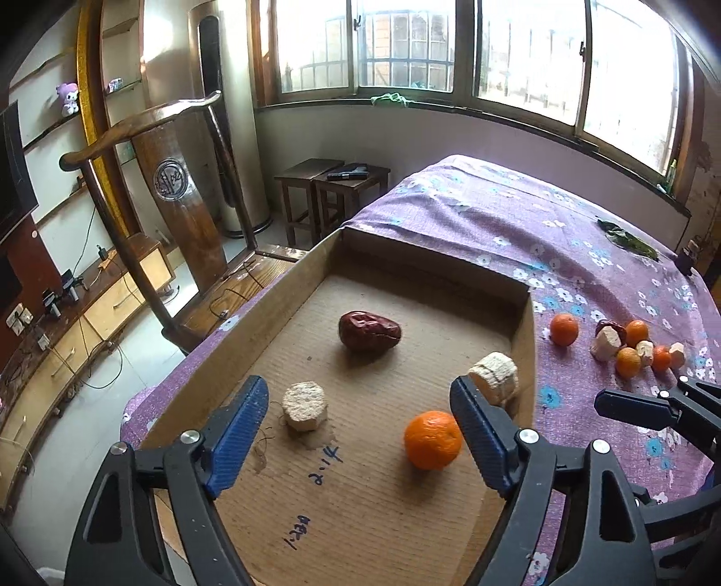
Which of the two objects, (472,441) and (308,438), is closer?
(472,441)

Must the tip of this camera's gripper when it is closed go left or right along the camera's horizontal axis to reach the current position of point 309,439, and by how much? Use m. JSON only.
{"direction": "left", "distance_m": 0.033}

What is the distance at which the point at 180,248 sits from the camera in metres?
0.57

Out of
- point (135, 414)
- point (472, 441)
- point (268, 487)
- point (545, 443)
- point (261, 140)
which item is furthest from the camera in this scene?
point (261, 140)

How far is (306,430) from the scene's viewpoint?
0.17 metres

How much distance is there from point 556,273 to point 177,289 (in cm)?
181.9

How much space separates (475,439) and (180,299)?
5.663ft

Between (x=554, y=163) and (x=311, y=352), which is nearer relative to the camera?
(x=311, y=352)

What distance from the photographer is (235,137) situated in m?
1.36

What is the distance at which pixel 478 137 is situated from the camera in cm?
106.6

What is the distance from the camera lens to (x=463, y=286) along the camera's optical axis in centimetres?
26.3

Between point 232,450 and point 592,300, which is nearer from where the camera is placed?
point 232,450

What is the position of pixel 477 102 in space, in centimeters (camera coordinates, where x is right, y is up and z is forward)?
(60.3, 103.3, 104.8)

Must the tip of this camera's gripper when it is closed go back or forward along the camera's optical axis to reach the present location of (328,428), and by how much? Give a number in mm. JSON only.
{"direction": "forward", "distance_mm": 40}

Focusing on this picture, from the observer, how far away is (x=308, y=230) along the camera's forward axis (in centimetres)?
163.3

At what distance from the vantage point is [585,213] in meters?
0.47

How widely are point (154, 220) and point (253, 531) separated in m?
2.04

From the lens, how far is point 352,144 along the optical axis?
55.80 inches

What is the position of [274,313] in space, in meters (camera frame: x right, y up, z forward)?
(-0.070, -0.008, 0.219)

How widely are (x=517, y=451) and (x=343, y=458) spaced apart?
12.0cm

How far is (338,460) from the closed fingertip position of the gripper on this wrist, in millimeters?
70

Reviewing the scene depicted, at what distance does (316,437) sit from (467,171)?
63.9 centimetres

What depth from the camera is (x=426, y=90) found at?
1.14 m

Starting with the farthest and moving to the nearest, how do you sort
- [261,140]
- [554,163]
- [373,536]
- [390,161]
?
[261,140], [390,161], [554,163], [373,536]

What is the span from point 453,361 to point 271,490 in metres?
0.17

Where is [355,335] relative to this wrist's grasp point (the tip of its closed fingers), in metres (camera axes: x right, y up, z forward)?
(-0.003, 0.012, 0.067)

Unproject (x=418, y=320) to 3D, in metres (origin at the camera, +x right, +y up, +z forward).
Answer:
(0.052, -0.015, 0.243)
